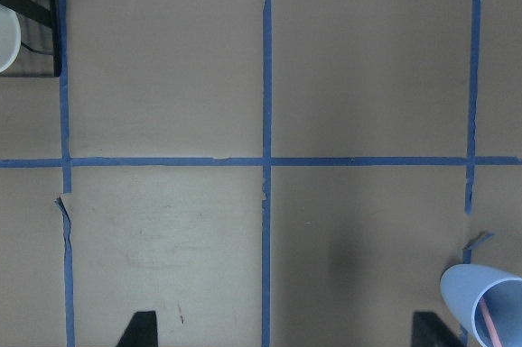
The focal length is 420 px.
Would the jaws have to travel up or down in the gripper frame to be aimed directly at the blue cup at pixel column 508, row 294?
down

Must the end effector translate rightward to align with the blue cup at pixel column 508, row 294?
yes

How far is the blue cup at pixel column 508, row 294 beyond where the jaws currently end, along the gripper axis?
295 millimetres

